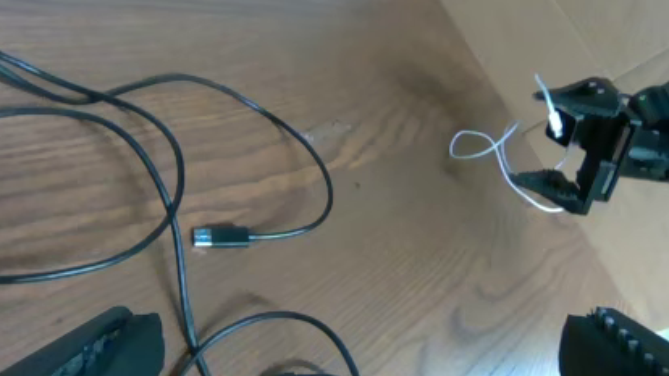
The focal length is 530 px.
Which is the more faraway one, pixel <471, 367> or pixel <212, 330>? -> pixel <471, 367>
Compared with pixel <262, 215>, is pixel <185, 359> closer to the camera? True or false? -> true
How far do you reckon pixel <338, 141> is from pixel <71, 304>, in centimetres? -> 30.7
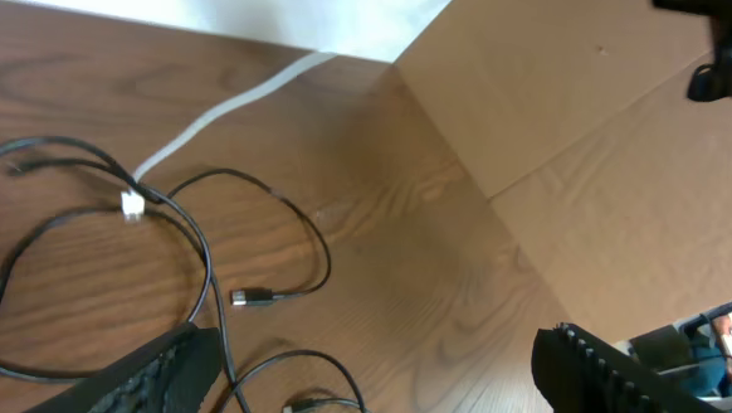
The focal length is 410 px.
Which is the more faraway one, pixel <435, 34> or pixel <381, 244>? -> pixel <435, 34>
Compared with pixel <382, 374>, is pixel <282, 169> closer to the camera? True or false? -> false
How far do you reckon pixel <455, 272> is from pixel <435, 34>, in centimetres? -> 57.2
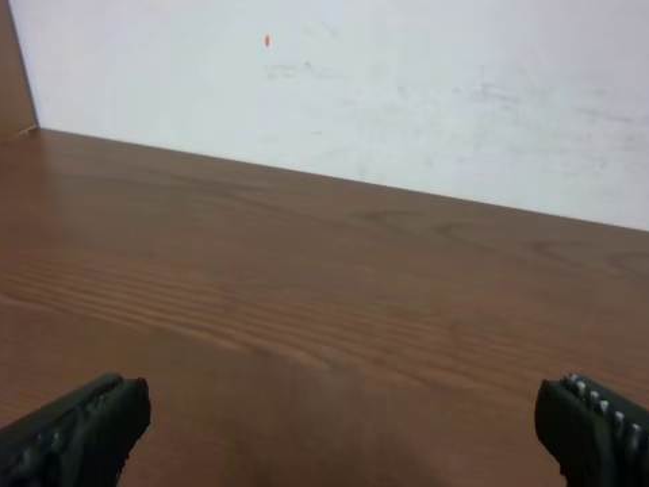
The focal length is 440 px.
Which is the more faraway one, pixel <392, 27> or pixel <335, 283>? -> pixel <392, 27>
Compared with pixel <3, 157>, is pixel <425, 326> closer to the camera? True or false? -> true
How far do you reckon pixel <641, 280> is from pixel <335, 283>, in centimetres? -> 34.4
